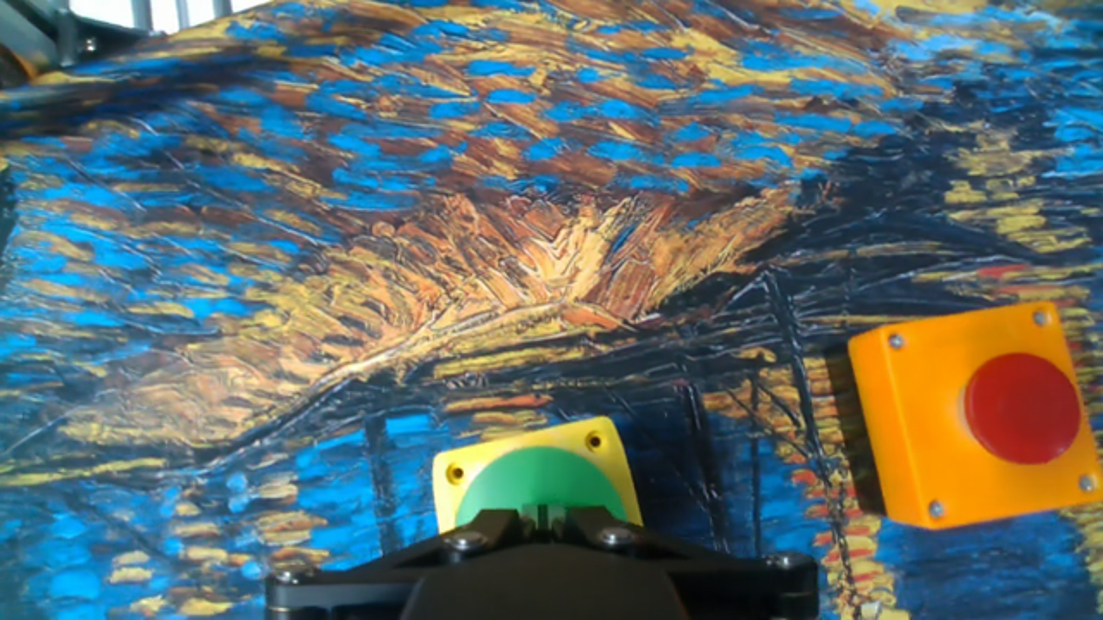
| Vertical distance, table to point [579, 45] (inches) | 0 |
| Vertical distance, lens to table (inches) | 15 |
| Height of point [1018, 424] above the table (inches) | 3 |
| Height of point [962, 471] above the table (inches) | 3 |
